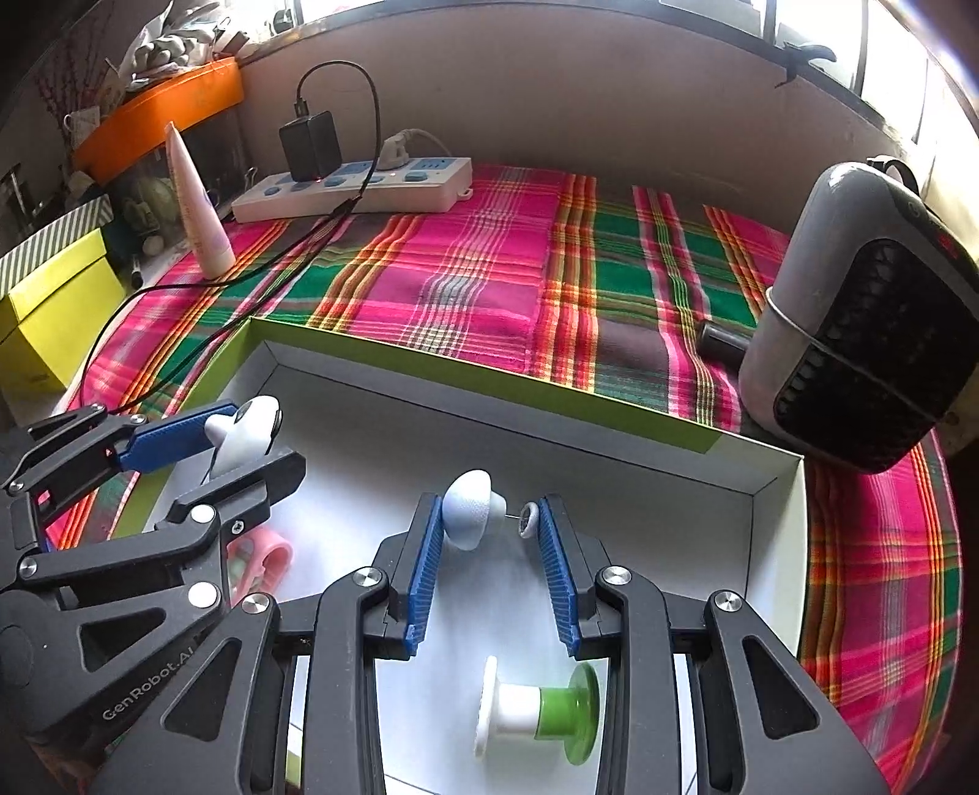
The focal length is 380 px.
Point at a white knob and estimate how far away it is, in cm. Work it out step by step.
Position in the image: (474, 509)
Opposite edges: (449, 487), (489, 528)
Size in the image = √((489 - 449)² + (528 - 487)²) = 57 px
Actual size ≈ 1.7 cm
Distance from the camera = focal length × actual size / size in the image = 380 × 1.7 / 57 = 11.3 cm
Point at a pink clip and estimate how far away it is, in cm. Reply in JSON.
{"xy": [263, 550], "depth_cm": 10.4}
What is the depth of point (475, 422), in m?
0.151
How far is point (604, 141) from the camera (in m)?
0.315
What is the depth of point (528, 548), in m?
0.124
